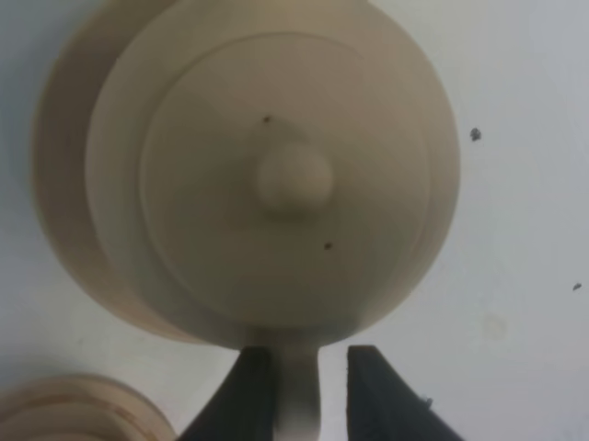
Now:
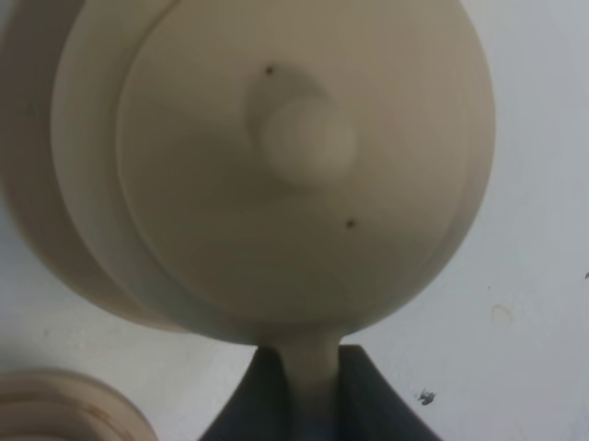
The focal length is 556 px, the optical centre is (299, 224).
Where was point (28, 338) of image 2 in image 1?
[63, 347]
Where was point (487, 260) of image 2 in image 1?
[478, 273]
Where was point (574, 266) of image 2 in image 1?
[562, 279]
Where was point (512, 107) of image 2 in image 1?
[496, 134]
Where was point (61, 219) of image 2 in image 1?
[92, 241]
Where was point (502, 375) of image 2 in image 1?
[496, 381]
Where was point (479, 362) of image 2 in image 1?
[474, 369]
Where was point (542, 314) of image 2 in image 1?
[533, 324]
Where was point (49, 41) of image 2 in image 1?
[82, 89]
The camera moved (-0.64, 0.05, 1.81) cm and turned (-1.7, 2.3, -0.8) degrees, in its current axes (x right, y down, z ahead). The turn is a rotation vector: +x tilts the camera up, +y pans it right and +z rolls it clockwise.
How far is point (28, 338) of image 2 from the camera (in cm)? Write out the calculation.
Match in image 1: (63, 347)
Lens distortion: small
Corrected for the turn = (63, 347) rotated by (1.7, -2.3, 0.8) degrees = (36, 328)
Shift in y = 328 - 338 = -10 px
Pixels from centre = 328 - 224 = 104 px
Depth = (focal length * move down - pixels from centre * move ahead) / shift = (556 * 0.05 - 104 * 1.81) / (-10) = (27.8 - 188.24) / (-10) = -160.44 / (-10) = 16.0 cm
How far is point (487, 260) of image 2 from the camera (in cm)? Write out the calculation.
Match in image 1: (478, 273)
Lens distortion: small
Corrected for the turn = (478, 273) rotated by (1.7, -2.3, 0.8) degrees = (453, 258)
Shift in x = 453 - 487 = -34 px
Pixels from centre = 453 - 299 = 154 px
Depth = (focal length * move right - pixels from centre * move ahead) / shift = (556 * (-0.64) - 154 * 1.81) / (-34) = (-355.84 - 278.74) / (-34) = -634.58 / (-34) = 18.7 cm
